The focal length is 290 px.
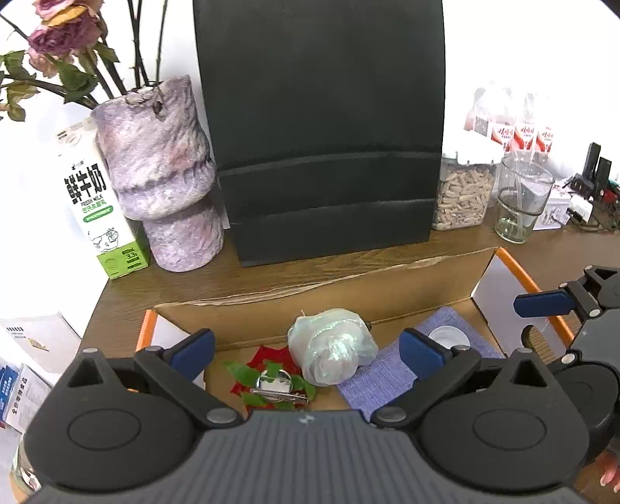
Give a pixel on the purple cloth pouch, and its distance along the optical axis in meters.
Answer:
[388, 372], 0.224 meters

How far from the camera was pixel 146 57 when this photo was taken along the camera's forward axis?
26.9cm

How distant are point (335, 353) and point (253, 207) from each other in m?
0.197

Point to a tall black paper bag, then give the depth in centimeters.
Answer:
(322, 155), 29.8 centimeters

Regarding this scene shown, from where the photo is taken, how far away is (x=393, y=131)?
0.925 feet

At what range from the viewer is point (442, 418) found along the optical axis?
0.179ft

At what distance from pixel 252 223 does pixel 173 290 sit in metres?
0.138

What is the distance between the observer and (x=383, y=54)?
22.8cm

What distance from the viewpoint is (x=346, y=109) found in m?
0.267

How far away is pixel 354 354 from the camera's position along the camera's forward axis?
0.203 metres

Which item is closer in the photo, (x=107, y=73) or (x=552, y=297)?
(x=552, y=297)

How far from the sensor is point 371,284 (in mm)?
241

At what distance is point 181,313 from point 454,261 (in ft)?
0.813

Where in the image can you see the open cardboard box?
[310, 299]

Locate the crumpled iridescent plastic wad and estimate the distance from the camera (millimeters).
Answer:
[333, 351], 199 millimeters

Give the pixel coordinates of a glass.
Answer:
[521,202]

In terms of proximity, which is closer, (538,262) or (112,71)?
(112,71)

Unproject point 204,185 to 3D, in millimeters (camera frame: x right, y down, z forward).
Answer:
(-121, -86, 314)

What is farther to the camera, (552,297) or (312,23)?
(312,23)

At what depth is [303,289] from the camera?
23.3 cm

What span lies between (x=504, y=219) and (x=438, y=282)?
20.9 centimetres

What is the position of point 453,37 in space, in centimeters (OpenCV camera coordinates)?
(21.7, -33.3, 29.4)

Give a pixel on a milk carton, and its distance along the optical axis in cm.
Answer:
(97,209), 30.9 cm
